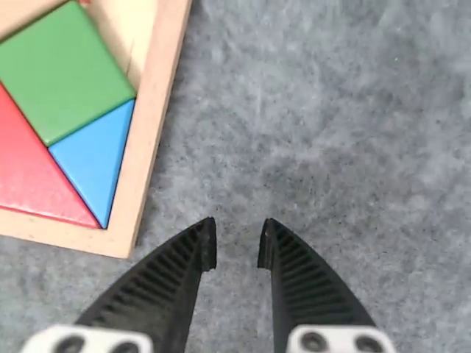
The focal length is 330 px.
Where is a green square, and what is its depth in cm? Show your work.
Pixel: (61, 75)
Endpoints: (16, 101), (105, 46)
Span in pixels = sqrt((105 - 16)**2 + (101 - 46)**2) = 105 px
True span ~ 3.5 cm
Distance from the camera = focal length * true span / span in pixels = 330 * 3.5 / 105 = 11.0 cm
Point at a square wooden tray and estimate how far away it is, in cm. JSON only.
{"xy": [143, 31], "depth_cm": 12.1}
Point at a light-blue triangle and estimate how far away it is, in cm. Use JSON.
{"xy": [89, 154], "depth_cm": 11.8}
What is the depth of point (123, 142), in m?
0.12
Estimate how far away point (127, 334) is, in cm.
7.4
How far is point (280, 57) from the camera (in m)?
0.13
